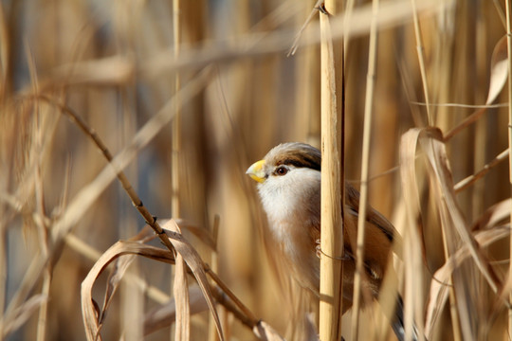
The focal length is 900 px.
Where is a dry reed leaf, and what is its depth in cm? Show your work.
Location: (451, 201)
Edges: (425, 131), (495, 290)
Apparent span = √((495 − 425)² + (290 − 131)²) = 174 px
Physical span ≈ 7.0 cm
Depth = focal length × physical span / apparent span = 900 × 7.0 / 174 = 36.2 cm
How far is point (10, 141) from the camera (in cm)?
36.1
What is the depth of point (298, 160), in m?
0.413
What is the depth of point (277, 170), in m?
0.420
